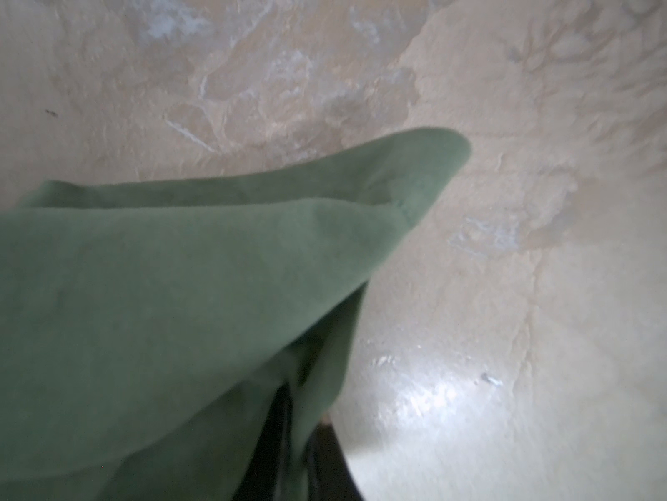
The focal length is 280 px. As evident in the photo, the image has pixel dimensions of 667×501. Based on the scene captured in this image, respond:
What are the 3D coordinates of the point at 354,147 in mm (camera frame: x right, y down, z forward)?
(7, -34, 99)

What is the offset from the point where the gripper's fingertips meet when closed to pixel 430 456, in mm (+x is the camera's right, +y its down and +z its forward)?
(47, 20, 13)

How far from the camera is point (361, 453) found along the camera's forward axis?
105 millimetres

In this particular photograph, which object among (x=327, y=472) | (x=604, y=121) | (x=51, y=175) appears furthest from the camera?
(x=604, y=121)

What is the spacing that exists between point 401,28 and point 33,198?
0.462ft

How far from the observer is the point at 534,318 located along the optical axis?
0.11m

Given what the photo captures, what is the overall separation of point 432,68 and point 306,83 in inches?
1.74

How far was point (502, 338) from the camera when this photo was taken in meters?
0.11

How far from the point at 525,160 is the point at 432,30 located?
53 millimetres

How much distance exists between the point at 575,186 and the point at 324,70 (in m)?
0.10

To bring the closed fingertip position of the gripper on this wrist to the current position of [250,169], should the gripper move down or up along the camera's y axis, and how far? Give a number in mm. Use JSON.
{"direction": "up", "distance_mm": 75}

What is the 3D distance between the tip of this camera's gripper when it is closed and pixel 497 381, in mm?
72

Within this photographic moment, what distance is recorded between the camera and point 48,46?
86mm

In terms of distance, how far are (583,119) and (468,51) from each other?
4.5 cm

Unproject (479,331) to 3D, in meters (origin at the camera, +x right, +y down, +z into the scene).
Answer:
(0.050, 0.027, 0.107)

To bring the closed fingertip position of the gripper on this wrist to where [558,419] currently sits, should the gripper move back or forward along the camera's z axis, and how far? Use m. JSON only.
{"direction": "forward", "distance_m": 0.017}

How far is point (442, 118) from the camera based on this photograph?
102 millimetres

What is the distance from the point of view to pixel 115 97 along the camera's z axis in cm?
8.9

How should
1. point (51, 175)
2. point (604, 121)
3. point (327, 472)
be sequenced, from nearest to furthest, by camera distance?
point (327, 472) → point (51, 175) → point (604, 121)

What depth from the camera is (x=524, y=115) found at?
0.11 m

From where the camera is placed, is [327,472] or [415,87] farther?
[415,87]

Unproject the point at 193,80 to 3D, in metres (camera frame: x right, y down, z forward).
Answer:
(-0.050, -0.056, 0.092)

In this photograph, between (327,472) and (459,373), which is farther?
(459,373)

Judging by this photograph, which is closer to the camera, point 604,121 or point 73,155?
point 73,155

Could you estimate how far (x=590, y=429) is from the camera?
0.11 m

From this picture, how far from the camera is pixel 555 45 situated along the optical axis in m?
0.11

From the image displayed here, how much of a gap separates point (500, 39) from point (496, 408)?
120mm
